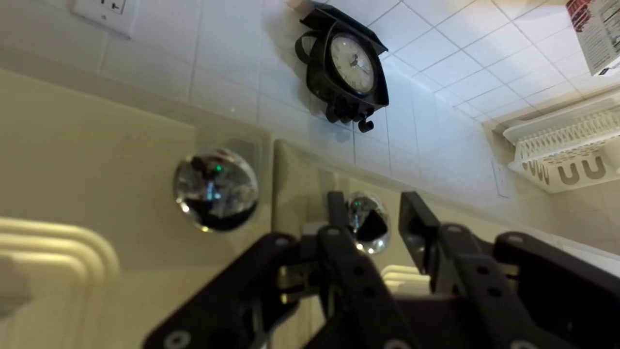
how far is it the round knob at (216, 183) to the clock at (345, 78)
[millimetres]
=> The estimated distance from the clock at (345, 78) to the round knob at (216, 183) is 575mm.
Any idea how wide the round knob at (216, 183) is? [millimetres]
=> In reality, the round knob at (216, 183) is 30mm wide.
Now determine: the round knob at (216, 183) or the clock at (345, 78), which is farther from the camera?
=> In this photo, of the round knob at (216, 183) and the clock at (345, 78), the more distant one is the clock.
